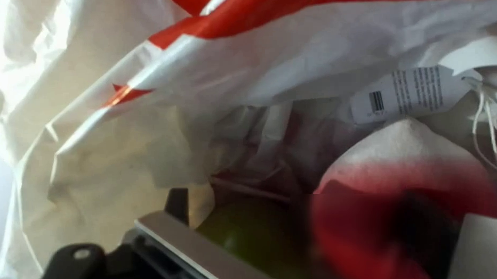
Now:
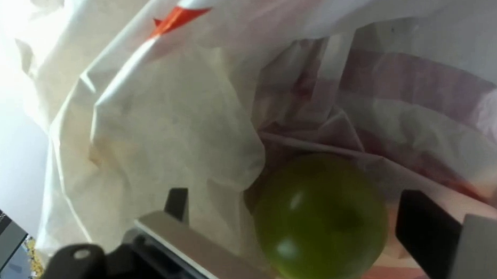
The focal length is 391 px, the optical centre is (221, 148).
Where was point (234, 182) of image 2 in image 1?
hidden
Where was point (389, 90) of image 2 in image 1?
[325, 148]
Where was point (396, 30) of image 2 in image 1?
[327, 99]
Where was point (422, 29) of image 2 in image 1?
[348, 99]
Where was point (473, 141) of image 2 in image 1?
hidden
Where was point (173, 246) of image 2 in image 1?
on the gripper
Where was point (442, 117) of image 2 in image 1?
hidden
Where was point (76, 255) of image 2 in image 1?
on the gripper
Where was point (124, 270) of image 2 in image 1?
on the gripper
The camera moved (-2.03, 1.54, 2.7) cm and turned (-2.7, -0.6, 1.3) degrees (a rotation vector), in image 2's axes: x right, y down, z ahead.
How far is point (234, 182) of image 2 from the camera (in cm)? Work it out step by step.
Same point in image 1: hidden, so can't triangulate
Estimated depth ≈ 18.5 cm
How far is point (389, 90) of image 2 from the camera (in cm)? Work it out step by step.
Same point in image 1: (325, 148)
Lens distortion: small
Corrected for the turn = (325, 148) rotated by (2.7, 0.6, -1.3) degrees = (329, 127)
Parallax in x = 329 - 389 = -60 px
Pixels from centre = 329 - 221 = 108 px
Depth = (focal length * move right - pixels from centre * move ahead) / parallax = (391 * (-2.03) - 108 * 2.7) / (-60) = (-793.73 - 291.6) / (-60) = -1085.33 / (-60) = 18.1 cm
